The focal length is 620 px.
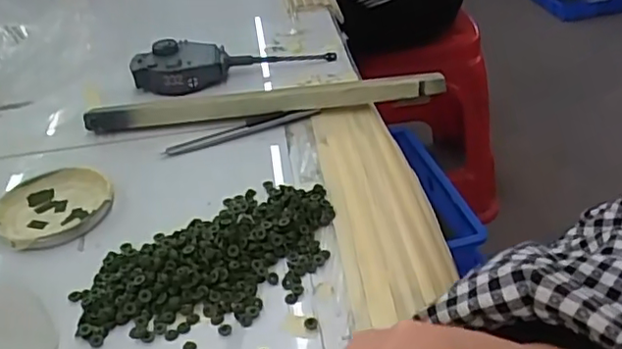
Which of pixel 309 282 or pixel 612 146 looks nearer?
pixel 309 282

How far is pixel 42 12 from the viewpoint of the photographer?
65.8cm

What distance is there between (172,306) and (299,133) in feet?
0.629

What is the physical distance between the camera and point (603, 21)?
8.177 feet

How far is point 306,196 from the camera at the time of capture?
41.5 centimetres

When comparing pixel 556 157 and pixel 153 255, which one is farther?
pixel 556 157

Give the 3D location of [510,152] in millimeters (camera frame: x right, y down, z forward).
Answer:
(500, -55, 1552)

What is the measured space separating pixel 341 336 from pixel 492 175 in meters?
1.288

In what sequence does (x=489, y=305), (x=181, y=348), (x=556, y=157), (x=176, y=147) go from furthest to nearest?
(x=556, y=157), (x=176, y=147), (x=181, y=348), (x=489, y=305)

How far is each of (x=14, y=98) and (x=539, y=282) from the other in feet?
1.720

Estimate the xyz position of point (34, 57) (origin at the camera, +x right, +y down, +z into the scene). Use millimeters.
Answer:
(-275, -117, 617)

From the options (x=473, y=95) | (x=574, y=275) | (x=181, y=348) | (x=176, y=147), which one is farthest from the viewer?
(x=473, y=95)

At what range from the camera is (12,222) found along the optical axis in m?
0.424

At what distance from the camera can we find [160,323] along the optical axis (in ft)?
1.113

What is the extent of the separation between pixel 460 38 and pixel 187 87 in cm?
96.7

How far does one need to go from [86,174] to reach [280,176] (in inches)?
6.40

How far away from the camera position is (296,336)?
325 mm

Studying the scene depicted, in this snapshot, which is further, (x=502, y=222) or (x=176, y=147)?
(x=502, y=222)

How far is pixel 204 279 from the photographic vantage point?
0.352 metres

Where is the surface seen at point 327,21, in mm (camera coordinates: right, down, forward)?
(18, -173, 698)

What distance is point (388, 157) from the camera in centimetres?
45.3

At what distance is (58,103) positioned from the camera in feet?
1.971

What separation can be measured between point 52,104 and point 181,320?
34.2 cm
